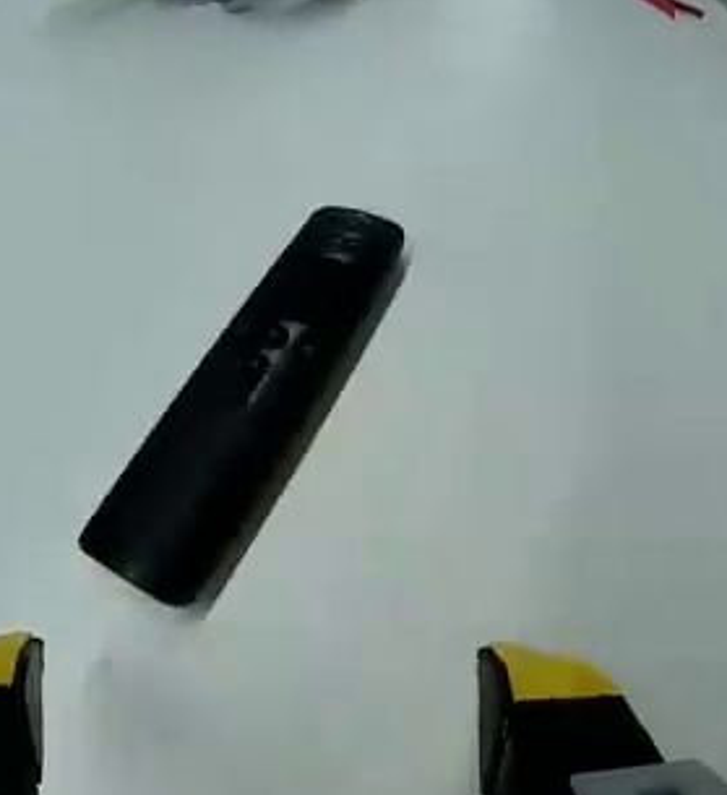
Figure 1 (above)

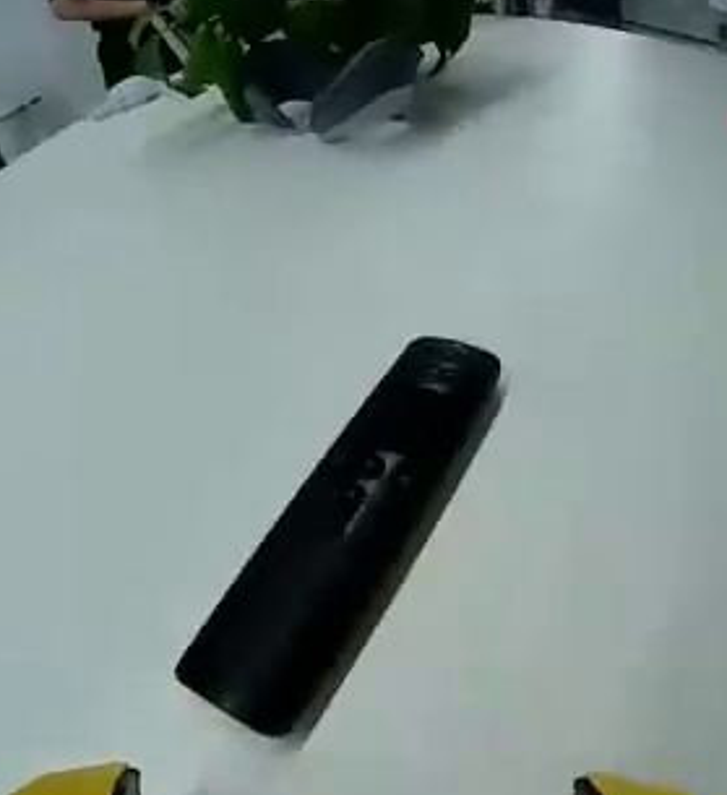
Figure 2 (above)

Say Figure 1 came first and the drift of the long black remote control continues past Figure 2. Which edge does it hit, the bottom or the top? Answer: the bottom
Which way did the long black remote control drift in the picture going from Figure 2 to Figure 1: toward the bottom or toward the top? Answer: toward the top
